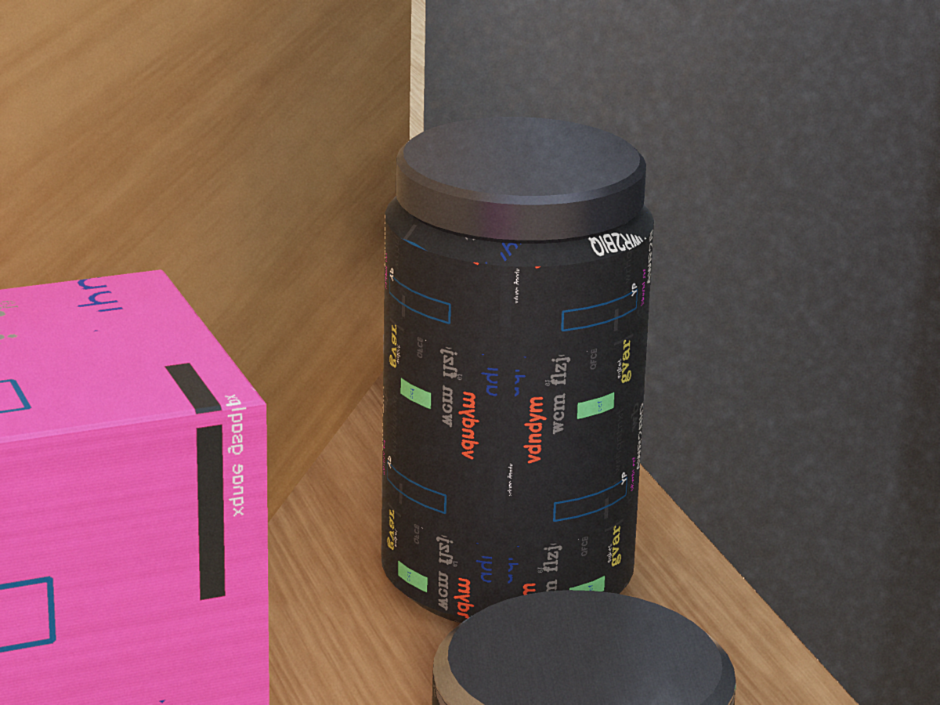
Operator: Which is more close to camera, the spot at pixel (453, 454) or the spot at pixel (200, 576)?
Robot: The spot at pixel (200, 576).
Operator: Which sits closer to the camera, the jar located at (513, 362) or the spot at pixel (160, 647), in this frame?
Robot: The spot at pixel (160, 647).
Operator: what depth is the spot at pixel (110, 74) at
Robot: Approximately 26.2 inches.
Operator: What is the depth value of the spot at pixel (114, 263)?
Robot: Approximately 27.0 inches.
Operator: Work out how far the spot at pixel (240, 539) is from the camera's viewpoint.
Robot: Approximately 19.2 inches.
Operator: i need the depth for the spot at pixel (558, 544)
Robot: Approximately 30.4 inches.
